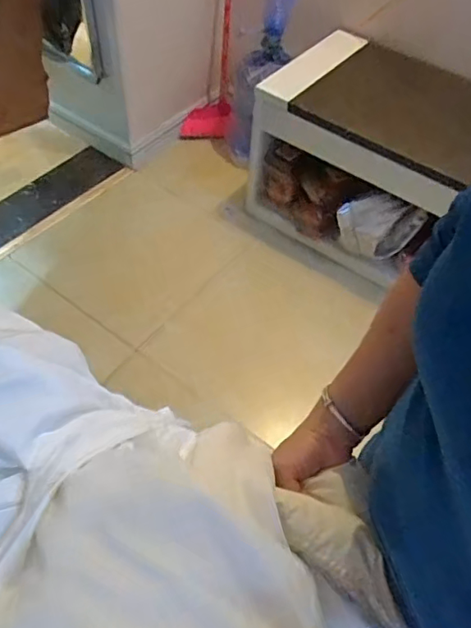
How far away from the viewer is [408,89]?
1.82m

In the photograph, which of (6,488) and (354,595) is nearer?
(354,595)

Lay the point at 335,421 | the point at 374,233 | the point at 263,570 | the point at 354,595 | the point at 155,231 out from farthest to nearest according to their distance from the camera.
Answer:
the point at 155,231
the point at 374,233
the point at 335,421
the point at 354,595
the point at 263,570

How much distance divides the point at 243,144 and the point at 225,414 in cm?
120.3

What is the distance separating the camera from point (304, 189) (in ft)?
5.75

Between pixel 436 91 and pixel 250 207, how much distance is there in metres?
0.73

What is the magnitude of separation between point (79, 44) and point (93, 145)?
0.37 m

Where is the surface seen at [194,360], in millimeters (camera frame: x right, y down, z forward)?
(-126, 142, 1673)

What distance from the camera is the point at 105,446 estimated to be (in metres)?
0.61

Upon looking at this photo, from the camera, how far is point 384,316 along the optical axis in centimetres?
52.6

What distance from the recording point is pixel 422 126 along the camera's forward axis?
5.973 ft

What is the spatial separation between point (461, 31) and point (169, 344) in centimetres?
133.1

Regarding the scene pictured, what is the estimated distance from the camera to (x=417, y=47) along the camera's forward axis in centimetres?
180.5

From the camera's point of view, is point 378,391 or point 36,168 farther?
point 36,168

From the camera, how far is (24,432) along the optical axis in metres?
0.63

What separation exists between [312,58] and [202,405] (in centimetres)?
117.5

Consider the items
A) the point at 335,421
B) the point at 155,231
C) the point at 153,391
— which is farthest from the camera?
the point at 155,231

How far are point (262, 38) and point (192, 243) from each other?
2.654 ft

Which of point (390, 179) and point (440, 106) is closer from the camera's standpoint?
point (390, 179)

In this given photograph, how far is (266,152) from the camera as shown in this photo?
72.67 inches

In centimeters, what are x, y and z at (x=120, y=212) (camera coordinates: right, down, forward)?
(-43.1, -38.1, 203.7)

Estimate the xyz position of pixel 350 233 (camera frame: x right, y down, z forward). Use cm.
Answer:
(38.0, -26.5, 179.1)

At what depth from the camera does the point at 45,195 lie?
201.2 centimetres
